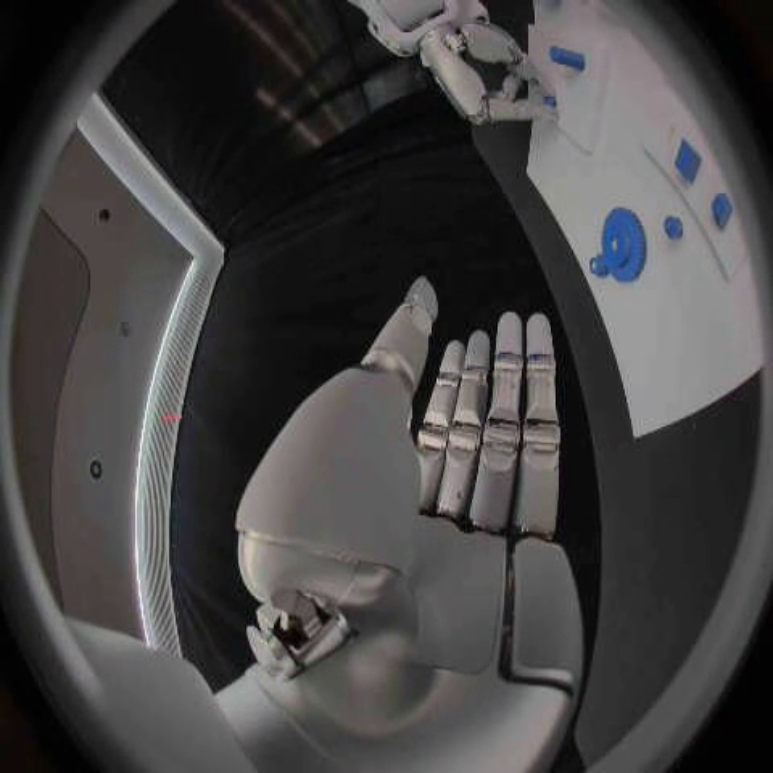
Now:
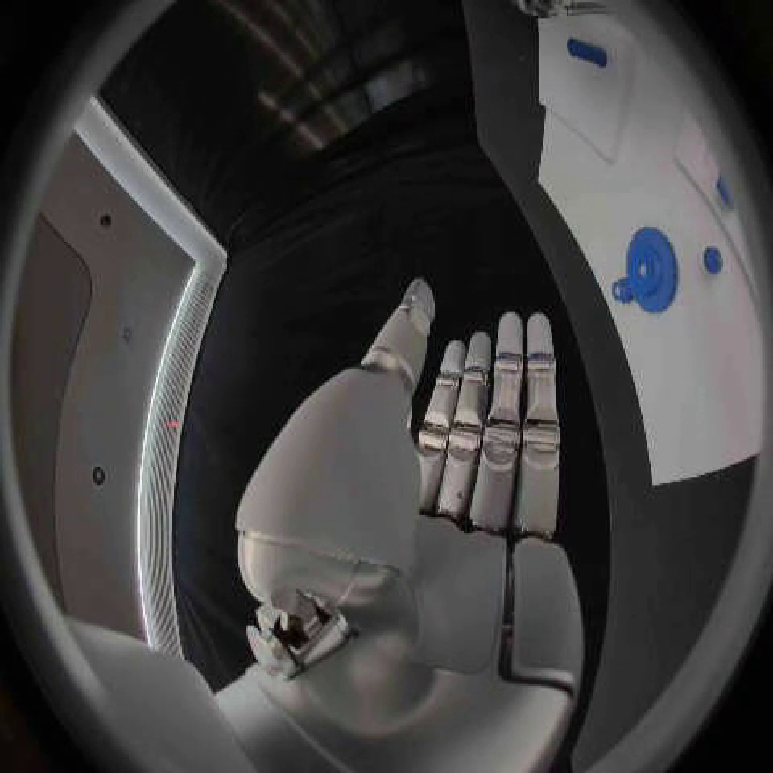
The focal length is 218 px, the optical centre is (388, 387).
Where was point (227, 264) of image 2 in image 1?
[225, 260]
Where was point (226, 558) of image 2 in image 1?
[225, 551]
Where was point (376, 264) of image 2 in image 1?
[372, 259]
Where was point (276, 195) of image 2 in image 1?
[273, 192]
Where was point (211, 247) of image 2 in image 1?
[209, 242]
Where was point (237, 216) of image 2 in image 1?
[234, 213]
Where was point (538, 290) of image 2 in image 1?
[531, 286]
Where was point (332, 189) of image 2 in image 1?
[329, 186]
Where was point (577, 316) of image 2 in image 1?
[563, 300]
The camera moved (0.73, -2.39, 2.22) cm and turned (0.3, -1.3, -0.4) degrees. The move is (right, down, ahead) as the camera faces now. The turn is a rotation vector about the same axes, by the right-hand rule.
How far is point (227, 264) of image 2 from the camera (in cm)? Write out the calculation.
Match in image 1: (225, 260)
Lens distortion: too large to triangulate
Depth by eye ≈ 139.4 cm
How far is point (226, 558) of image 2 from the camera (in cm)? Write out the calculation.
Match in image 1: (225, 551)
Lens distortion: too large to triangulate
Depth by eye ≈ 74.3 cm
